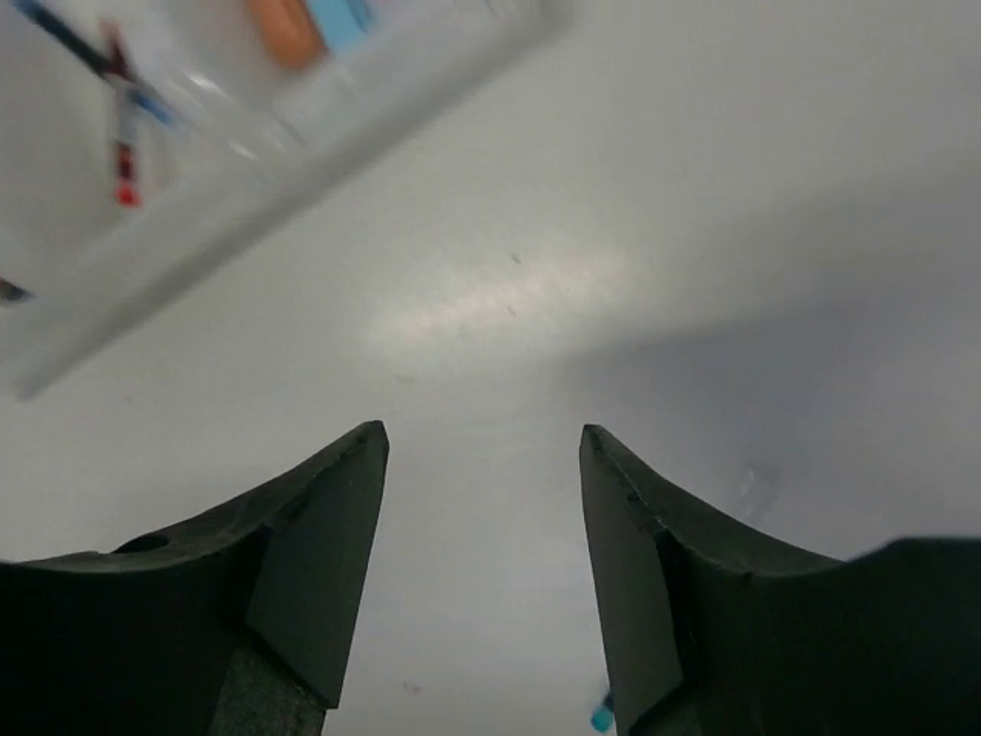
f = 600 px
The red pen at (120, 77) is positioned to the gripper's left.
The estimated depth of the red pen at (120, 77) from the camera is 30.9 cm.
